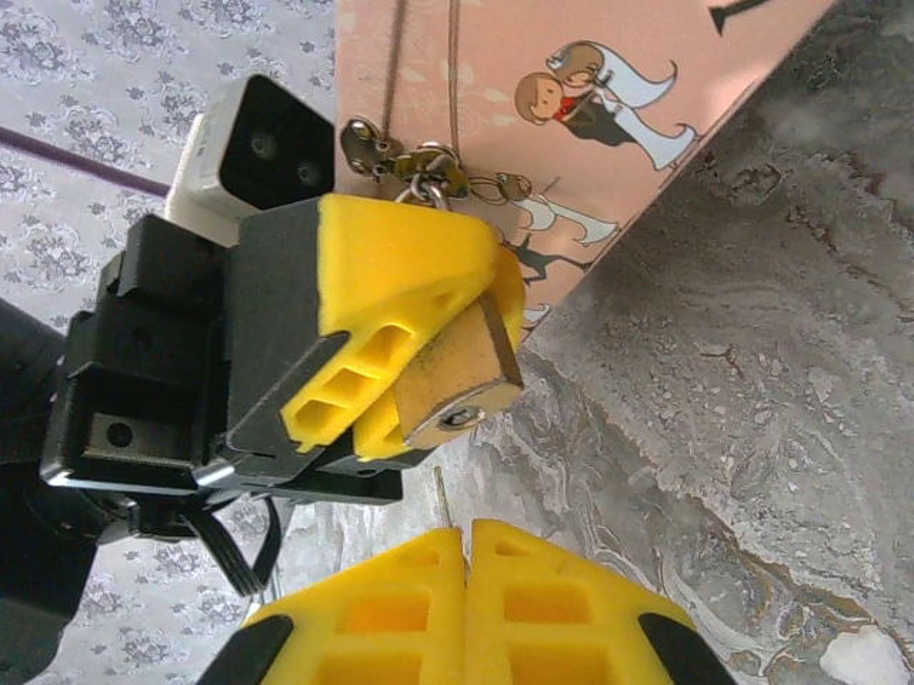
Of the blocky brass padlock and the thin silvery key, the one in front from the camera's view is the blocky brass padlock.
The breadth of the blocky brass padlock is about 2.1 cm.
